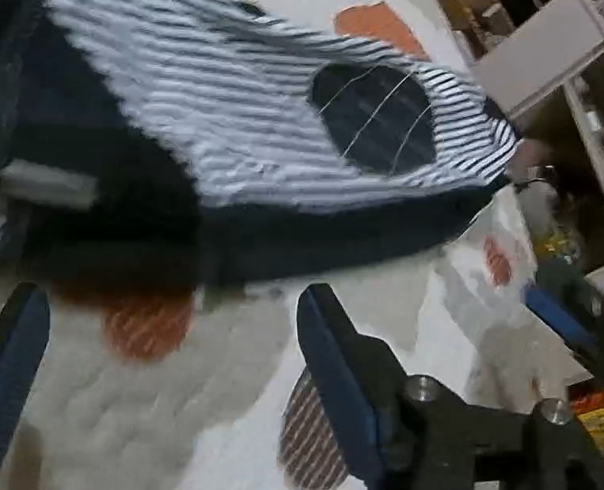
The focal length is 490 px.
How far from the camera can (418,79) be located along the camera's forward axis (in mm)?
321

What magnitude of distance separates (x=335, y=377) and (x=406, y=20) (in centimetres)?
39.8

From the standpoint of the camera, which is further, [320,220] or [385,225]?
[385,225]

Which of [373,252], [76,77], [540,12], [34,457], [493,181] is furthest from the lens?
[540,12]

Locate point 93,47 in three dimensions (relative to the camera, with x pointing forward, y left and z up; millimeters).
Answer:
(157, 76, 73)

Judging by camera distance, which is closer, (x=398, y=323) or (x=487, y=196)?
(x=398, y=323)

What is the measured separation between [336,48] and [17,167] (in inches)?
8.05

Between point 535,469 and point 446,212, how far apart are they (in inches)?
10.00

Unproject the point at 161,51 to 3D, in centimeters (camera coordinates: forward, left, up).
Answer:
(19.2, 5.9, 8.4)

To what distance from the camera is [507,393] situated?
1.044 ft

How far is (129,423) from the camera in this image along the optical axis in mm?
153

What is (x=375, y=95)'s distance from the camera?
0.303 m

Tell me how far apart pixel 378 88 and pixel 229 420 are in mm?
224

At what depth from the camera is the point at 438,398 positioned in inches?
3.22

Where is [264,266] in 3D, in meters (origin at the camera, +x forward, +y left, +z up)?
(0.208, 0.016, -0.009)

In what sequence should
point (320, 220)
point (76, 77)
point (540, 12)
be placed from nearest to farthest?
point (76, 77)
point (320, 220)
point (540, 12)

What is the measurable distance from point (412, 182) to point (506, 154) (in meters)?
0.113

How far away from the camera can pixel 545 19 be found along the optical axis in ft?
4.704

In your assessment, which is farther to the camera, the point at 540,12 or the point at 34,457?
the point at 540,12

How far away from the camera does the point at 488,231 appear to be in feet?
1.207

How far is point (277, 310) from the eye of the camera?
211mm

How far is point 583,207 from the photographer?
147.9 cm

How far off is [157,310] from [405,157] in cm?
18.6
